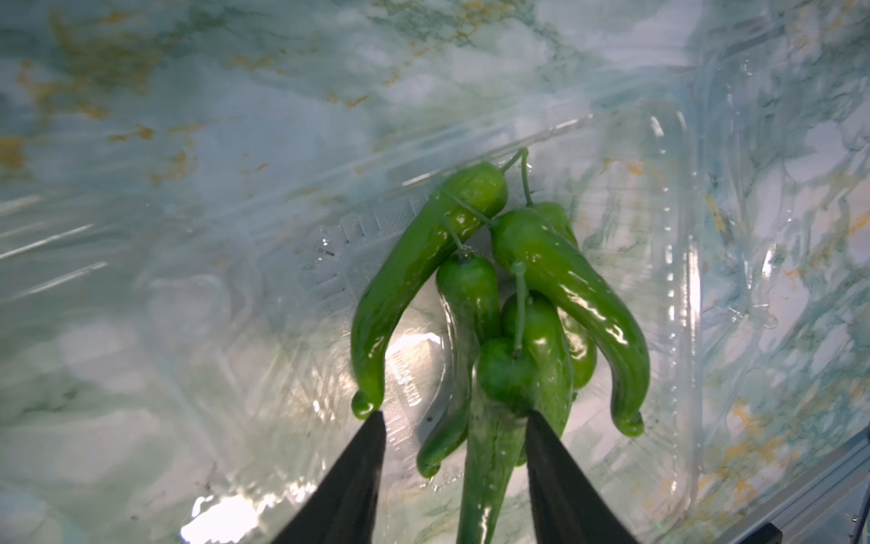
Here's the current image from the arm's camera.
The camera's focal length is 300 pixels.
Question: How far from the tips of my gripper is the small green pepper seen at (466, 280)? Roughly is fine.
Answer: 4cm

